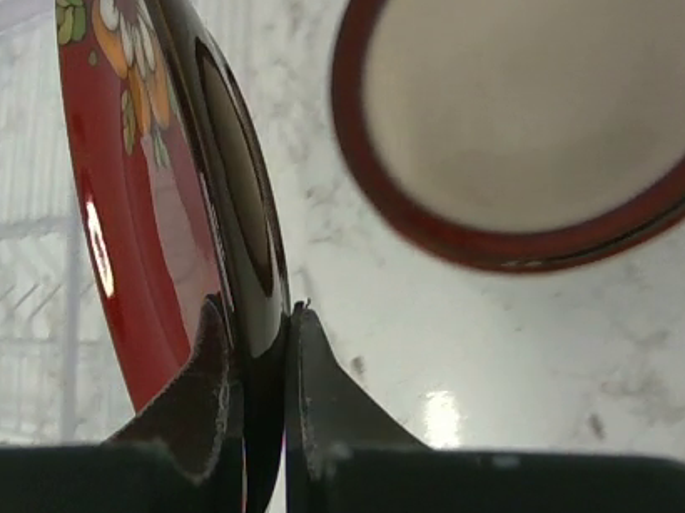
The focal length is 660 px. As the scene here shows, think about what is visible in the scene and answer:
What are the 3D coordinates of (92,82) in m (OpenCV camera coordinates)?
(-0.072, -0.050, 0.180)

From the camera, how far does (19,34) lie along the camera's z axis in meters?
0.601

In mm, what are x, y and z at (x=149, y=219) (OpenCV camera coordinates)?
(-54, -10, 178)

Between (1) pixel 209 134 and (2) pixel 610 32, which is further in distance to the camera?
(2) pixel 610 32

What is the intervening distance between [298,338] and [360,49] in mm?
272

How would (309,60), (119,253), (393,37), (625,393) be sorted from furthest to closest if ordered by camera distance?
(309,60) → (393,37) → (625,393) → (119,253)

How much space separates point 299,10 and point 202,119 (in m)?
0.348

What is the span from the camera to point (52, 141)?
21.87 inches

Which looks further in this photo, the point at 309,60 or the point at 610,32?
the point at 309,60

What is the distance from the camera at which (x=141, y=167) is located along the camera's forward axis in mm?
174

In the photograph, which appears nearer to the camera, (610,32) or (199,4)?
(610,32)

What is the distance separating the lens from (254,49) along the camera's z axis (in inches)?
17.70

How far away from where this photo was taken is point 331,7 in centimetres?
42.1

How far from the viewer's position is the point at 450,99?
335mm

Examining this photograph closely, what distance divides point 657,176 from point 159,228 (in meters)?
0.210

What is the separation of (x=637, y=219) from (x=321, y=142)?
199mm

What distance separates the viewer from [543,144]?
1.012ft

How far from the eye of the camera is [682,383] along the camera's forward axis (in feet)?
1.011

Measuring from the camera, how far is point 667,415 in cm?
30.9

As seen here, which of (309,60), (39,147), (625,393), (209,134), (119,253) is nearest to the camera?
(209,134)

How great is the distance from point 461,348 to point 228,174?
0.262 meters

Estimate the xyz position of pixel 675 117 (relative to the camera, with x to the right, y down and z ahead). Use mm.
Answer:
(136, -57, 280)

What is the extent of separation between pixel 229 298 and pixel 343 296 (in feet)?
0.931
